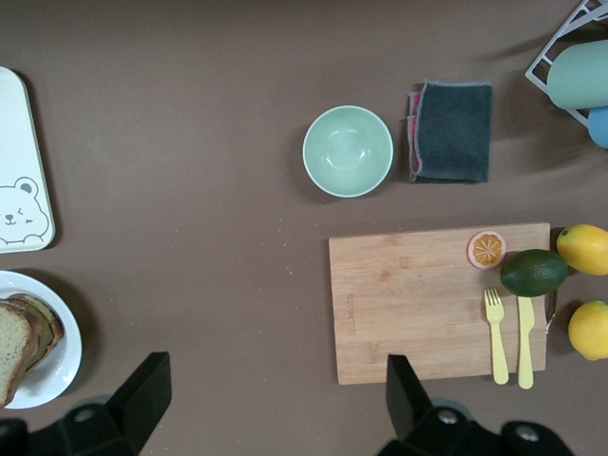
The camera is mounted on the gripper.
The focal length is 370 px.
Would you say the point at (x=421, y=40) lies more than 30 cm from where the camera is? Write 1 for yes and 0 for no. 1
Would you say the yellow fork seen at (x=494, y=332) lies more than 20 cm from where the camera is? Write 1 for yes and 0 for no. 1
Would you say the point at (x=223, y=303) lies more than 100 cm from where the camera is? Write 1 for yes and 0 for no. 0
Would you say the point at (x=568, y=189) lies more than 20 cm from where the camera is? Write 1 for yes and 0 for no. 1
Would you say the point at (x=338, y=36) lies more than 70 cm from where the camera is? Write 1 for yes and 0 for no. 0
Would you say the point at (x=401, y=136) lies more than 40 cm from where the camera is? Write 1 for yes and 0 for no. 1
